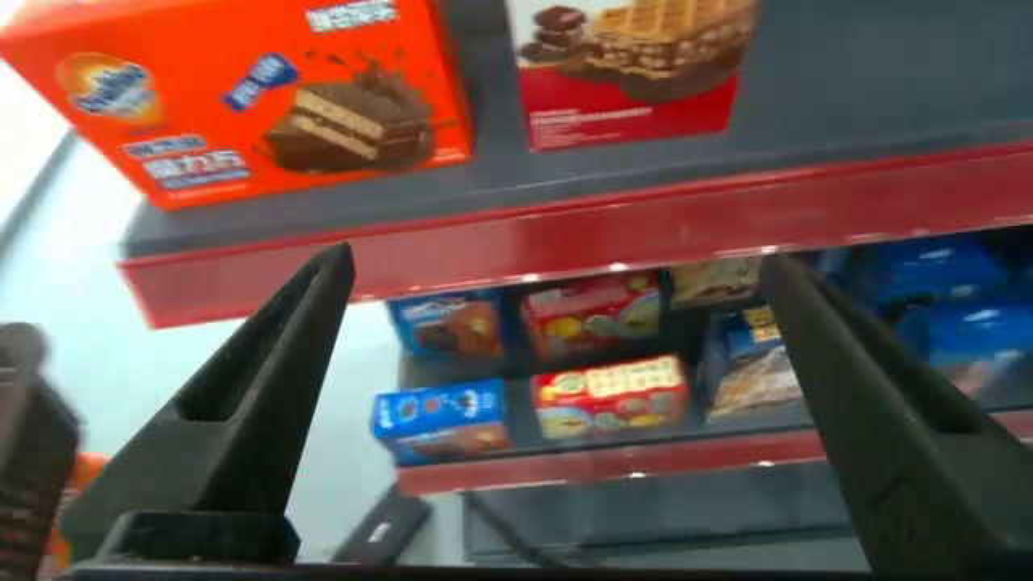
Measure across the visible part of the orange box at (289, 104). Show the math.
Real size ~ 17.3 cm
Edge pixels: (52, 104), (465, 104)
Apparent size = 465 - 52 = 413 px
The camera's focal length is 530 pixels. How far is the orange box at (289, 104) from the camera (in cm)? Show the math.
Distance from the camera = focal length * real size / apparent size = 530 * 17.3 / 413 = 22.2 cm
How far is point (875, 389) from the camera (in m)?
0.085
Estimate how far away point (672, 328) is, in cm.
61.1
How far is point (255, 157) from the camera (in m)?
0.246
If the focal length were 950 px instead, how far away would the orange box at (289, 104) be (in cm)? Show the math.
Distance from the camera = focal length * real size / apparent size = 950 * 17.3 / 413 = 39.8 cm
